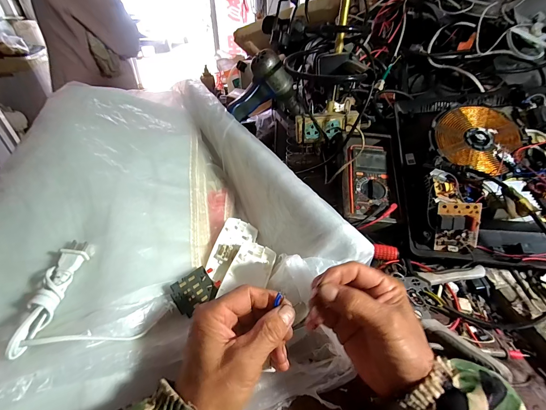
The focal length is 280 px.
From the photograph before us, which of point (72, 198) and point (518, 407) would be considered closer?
point (518, 407)

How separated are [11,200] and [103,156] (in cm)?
12.1

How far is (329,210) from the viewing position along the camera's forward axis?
14.14 inches

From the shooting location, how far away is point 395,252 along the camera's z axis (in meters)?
0.428

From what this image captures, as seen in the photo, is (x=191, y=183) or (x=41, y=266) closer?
(x=41, y=266)

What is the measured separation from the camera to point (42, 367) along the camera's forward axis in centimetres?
23.5

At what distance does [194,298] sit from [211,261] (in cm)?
6.5

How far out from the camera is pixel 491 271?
16.50 inches

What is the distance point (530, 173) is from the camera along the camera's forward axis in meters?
0.459

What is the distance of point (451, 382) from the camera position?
228 millimetres

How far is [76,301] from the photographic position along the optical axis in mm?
279

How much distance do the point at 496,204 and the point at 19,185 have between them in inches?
25.84

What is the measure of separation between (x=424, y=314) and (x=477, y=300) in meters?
0.104

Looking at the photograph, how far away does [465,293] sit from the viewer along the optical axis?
1.348ft

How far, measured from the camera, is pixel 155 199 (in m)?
0.392

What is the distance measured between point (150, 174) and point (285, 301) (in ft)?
0.970

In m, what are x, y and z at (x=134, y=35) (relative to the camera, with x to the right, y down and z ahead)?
(-0.519, -0.633, 1.027)

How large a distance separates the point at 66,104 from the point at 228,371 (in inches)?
20.13

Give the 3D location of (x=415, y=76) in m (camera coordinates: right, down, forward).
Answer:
(0.403, -0.365, 0.790)

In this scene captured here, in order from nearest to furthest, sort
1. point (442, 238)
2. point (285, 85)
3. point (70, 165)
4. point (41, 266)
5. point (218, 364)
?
1. point (218, 364)
2. point (41, 266)
3. point (70, 165)
4. point (442, 238)
5. point (285, 85)

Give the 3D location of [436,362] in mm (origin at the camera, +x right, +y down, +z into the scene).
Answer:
(134, 128, 229)

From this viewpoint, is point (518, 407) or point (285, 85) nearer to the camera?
point (518, 407)

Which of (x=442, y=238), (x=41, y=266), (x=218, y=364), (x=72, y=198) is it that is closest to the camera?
(x=218, y=364)
